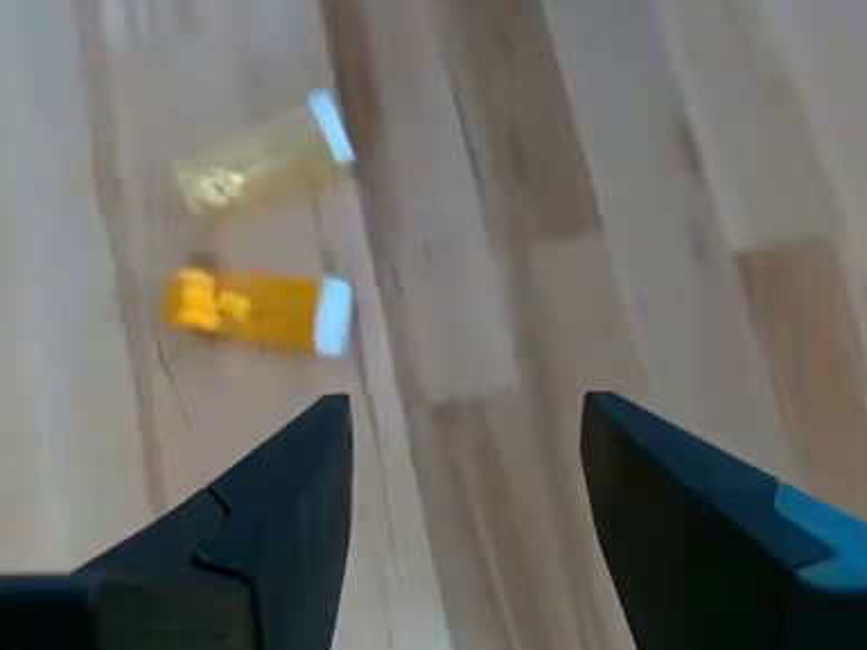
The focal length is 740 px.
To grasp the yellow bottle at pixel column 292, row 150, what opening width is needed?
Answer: 2.6 cm
